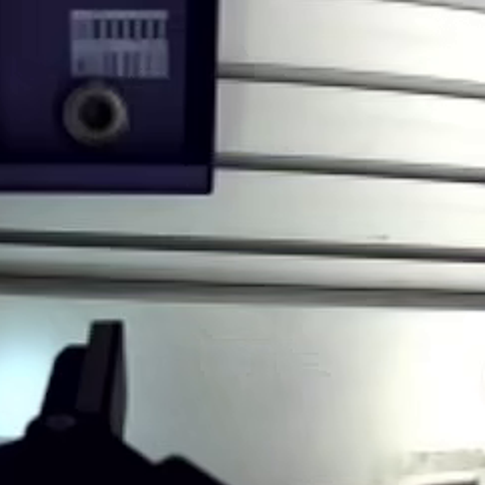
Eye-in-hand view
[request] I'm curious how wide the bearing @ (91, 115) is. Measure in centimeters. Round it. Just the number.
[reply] 3
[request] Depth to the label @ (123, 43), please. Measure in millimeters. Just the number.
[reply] 390
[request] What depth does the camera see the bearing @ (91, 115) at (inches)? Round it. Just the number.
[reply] 16
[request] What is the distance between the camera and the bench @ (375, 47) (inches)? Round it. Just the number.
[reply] 16
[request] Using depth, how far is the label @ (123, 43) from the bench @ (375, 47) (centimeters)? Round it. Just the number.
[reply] 14
